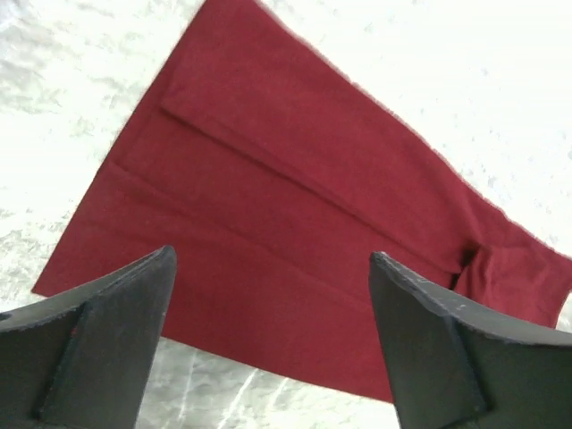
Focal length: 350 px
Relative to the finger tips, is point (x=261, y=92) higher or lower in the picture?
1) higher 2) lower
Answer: 1
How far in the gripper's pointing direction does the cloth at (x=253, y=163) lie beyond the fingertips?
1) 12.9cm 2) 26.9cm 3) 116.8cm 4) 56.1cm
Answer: 1
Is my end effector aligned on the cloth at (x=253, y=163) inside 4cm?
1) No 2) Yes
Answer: 1
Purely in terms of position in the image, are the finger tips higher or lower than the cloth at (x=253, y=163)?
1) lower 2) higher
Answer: 1
